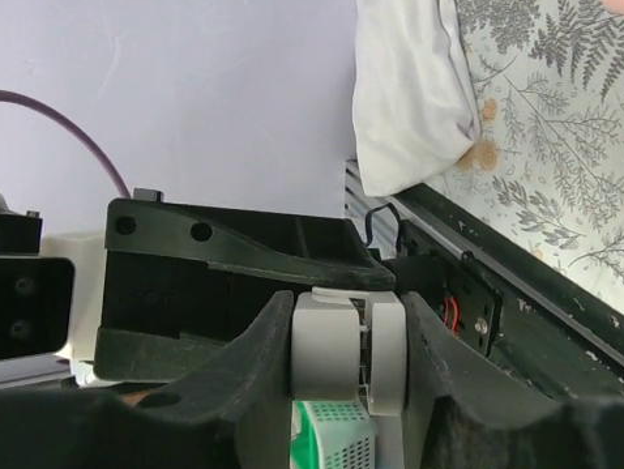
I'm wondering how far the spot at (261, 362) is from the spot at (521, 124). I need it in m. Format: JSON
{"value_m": 0.368}
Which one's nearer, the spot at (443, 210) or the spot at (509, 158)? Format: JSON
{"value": "spot at (509, 158)"}
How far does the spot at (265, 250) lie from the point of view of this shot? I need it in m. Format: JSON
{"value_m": 0.184}
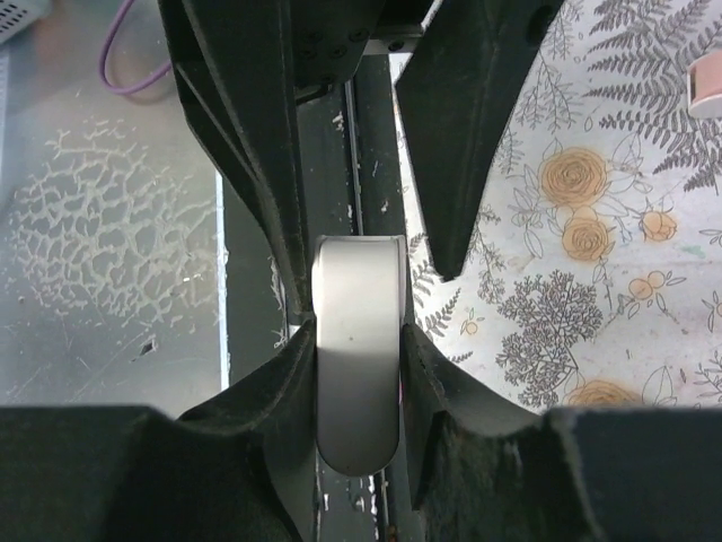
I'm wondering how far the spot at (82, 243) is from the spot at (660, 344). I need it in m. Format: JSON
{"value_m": 0.517}
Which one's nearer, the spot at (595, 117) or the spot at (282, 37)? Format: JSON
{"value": "spot at (282, 37)"}
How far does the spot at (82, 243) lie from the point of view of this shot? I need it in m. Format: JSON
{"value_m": 0.460}
